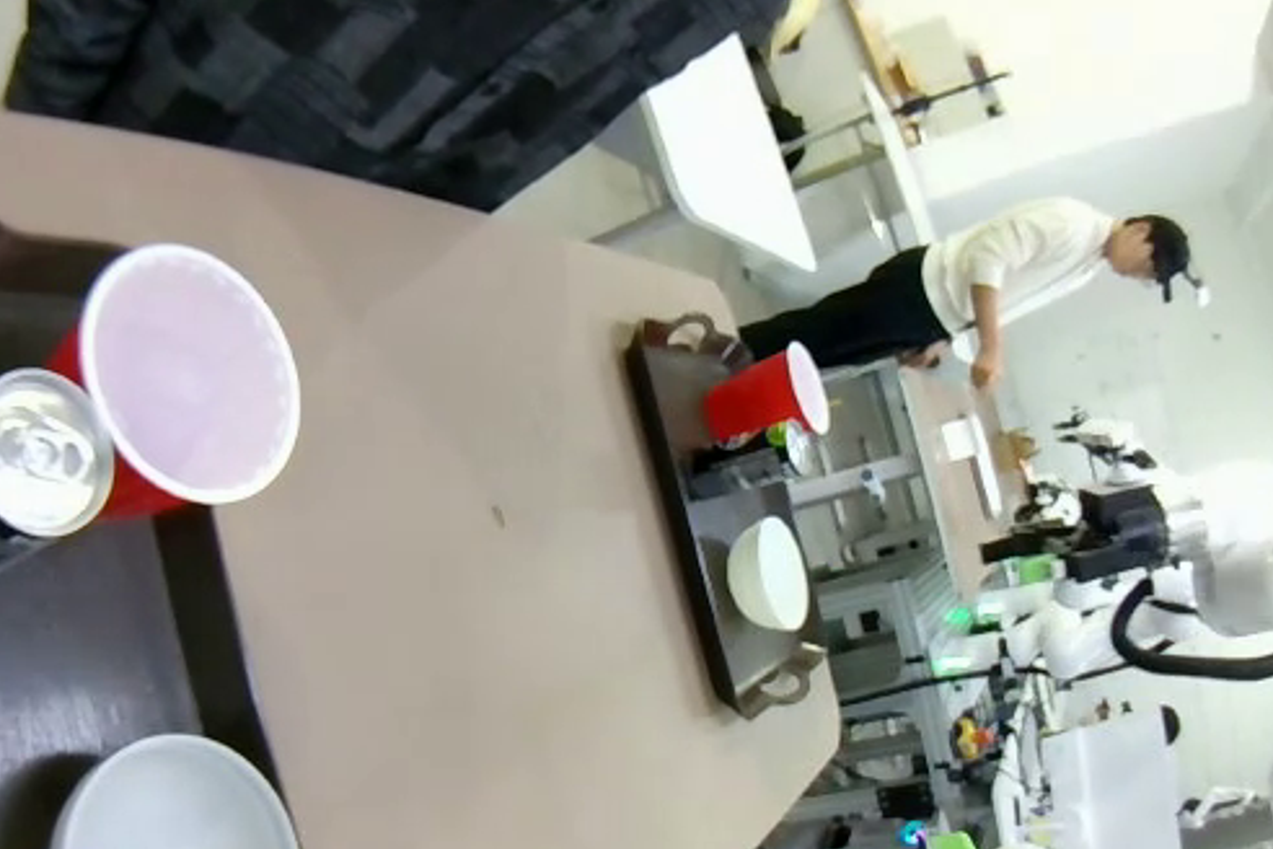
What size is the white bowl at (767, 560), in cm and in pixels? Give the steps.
Physical span ≈ 10.3 cm
Edges: (759, 520), (774, 628)
Apparent span = √((774 − 759)² + (628 − 520)²) = 109 px
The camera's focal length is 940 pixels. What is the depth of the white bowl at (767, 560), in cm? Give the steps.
Depth = focal length × physical span ÷ apparent span = 940 × 10.3 ÷ 109 = 88.8 cm
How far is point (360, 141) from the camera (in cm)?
58.1
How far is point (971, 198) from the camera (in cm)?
411.3
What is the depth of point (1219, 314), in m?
3.969
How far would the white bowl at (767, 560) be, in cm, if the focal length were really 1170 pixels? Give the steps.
Depth = focal length × physical span ÷ apparent span = 1170 × 10.3 ÷ 109 = 110.6 cm
